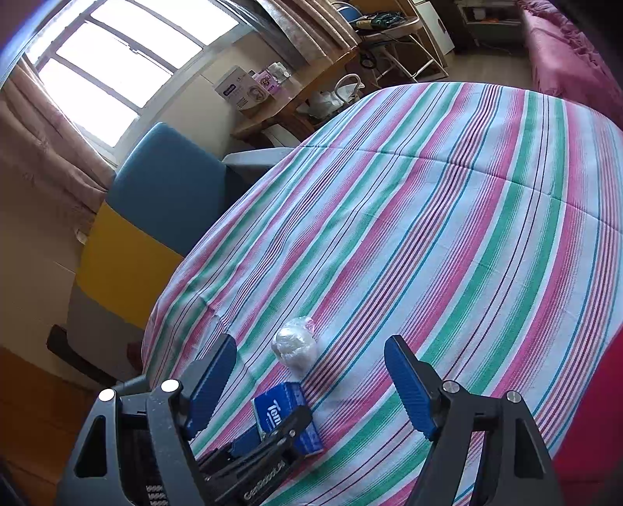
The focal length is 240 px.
Estimate the distance from the camera to the point at (222, 232).
(1) 89.9 cm (2) 40.9 cm (3) 18.6 cm
(2)
Tell me the distance between the camera and the point at (405, 329).
(1) 17.9 cm (2) 30.0 cm
(1)
How far away from the viewer does the point at (201, 173) sit?
(1) 20.0 cm (2) 39.0 cm (3) 76.0 cm
(3)
Is the point at (348, 379) nearer to the camera than the point at (482, 286), or the other way round?
(1) the point at (348, 379) (2) the point at (482, 286)
(2)
how far apart the point at (222, 232) and the point at (452, 239)
(1) 23.0 cm (2) 36.5 cm
(2)
Is the point at (452, 239) nearer than 9 cm to the camera or not?
(1) No (2) Yes
(1)
Are the camera and the point at (310, 471) separated by more than 40 cm?
(1) Yes (2) No
(2)
